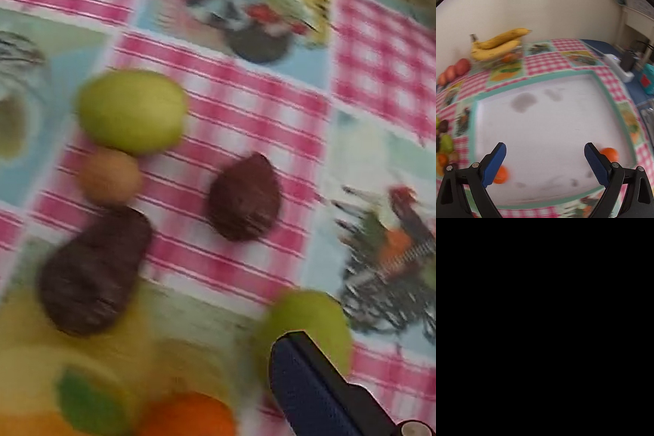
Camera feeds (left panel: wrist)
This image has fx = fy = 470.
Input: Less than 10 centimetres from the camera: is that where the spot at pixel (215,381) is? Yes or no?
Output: no
